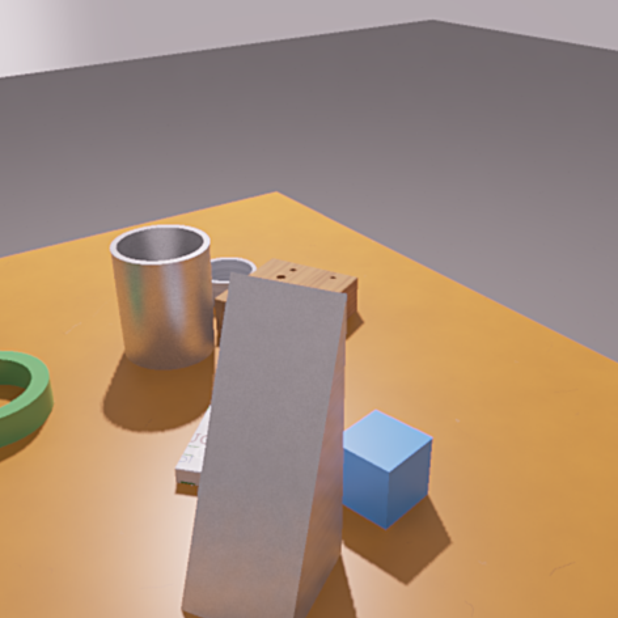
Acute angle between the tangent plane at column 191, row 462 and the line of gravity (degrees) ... 89
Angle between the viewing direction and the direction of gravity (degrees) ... 62
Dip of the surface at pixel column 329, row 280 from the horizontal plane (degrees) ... 1
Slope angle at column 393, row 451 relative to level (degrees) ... 0
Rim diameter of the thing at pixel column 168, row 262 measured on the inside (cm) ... 7
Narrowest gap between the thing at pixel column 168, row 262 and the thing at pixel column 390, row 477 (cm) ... 19
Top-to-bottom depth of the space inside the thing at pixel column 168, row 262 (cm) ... 9
